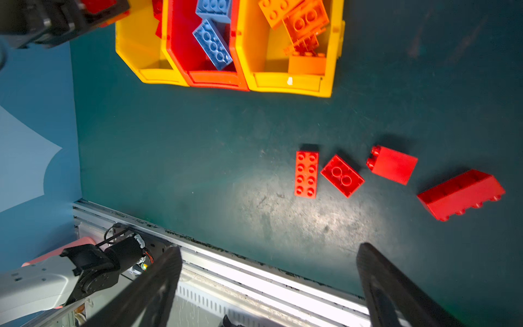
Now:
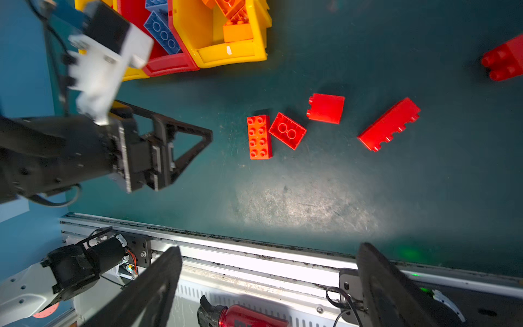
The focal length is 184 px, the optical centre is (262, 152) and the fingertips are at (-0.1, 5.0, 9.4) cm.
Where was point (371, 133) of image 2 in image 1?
[442, 203]
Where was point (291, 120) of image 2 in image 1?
[348, 167]
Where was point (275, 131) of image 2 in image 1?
[327, 173]
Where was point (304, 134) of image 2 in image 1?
[361, 184]
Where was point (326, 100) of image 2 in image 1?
[395, 157]
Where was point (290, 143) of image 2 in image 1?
[343, 189]
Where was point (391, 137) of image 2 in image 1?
[463, 211]
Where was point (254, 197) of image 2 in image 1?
[289, 229]
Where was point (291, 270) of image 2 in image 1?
[318, 306]
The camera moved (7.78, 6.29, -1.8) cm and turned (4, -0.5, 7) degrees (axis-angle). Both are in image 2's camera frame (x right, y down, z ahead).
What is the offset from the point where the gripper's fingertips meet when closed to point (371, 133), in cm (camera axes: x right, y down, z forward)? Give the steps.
Same point in image 1: (442, 203)
Lens distortion: small
Corrected for the turn = (442, 203) rotated by (-4, 0.5, -7) degrees = (454, 194)
Disparity in x = 454 - 371 = 83 px
Pixels from centre = 454 - 262 = 192 px
Depth = (focal length * move right - pixels from centre * move ahead) / disparity = (184 * 7.78 - 192 * (-1.8)) / 83 = (1431.52 - (-345.6)) / 83 = 1777.12 / 83 = 21.4 cm
Right of the camera ~ 12.7 cm
Down from the camera ~ -2.0 cm
Offset = (right, down, depth) - fingertips = (12.7, -2.0, 21.4) - (-0.1, 5.0, 9.4) = (12.8, -7.0, 12.0) cm
Between the fingers? no
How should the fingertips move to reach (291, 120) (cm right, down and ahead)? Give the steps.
Same point in image 1: (348, 167)
Lens distortion: small
Corrected for the turn = (348, 167) rotated by (-4, 0.5, -7) degrees = (352, 169)
Disparity in x = 352 - 291 = 61 px
Pixels from centre = 352 - 262 = 90 px
Depth = (focal length * move right - pixels from centre * move ahead) / disparity = (184 * 7.78 - 90 * (-1.8)) / 61 = (1431.52 - (-162)) / 61 = 1593.52 / 61 = 26.1 cm
Right of the camera ~ 4.1 cm
Down from the camera ~ -4.2 cm
Offset = (right, down, depth) - fingertips = (4.1, -4.2, 26.1) - (-0.1, 5.0, 9.4) = (4.2, -9.2, 16.7) cm
Between the fingers? no
